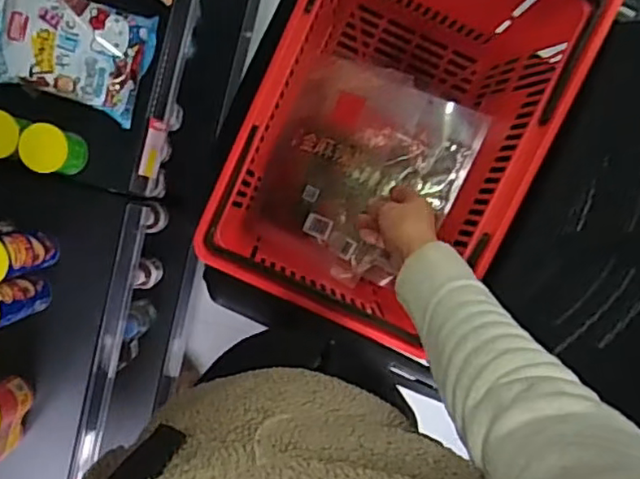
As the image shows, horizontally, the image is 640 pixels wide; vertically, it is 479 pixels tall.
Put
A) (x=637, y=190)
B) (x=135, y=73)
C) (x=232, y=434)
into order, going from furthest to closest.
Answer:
1. (x=135, y=73)
2. (x=637, y=190)
3. (x=232, y=434)

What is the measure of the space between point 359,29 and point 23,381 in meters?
0.751

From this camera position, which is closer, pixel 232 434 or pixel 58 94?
pixel 232 434

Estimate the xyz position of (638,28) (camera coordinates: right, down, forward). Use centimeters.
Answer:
(36.2, -24.1, 77.0)

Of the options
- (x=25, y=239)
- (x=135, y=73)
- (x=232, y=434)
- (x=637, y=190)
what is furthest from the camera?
(x=135, y=73)

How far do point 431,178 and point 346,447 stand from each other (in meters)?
0.538

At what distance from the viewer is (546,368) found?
449 millimetres

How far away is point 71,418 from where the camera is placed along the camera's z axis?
996mm

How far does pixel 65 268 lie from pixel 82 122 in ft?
0.802

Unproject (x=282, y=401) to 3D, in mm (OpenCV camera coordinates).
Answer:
(-31, 127, 471)

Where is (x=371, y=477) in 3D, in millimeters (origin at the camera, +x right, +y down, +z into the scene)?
(25, 125, 317)

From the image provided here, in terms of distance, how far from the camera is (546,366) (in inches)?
17.79

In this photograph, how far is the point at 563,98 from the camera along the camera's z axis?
2.390ft

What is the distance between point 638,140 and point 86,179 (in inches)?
30.72

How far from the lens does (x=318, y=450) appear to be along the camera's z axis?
384mm

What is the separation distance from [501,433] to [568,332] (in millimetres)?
384

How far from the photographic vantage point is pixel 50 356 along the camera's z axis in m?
0.992

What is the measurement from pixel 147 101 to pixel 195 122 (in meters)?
0.306

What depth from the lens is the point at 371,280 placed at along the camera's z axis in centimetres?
92.2

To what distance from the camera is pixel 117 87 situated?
3.018 feet

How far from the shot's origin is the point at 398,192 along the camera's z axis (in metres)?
0.770

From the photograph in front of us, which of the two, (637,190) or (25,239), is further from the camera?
(25,239)

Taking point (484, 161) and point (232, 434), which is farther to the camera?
point (484, 161)
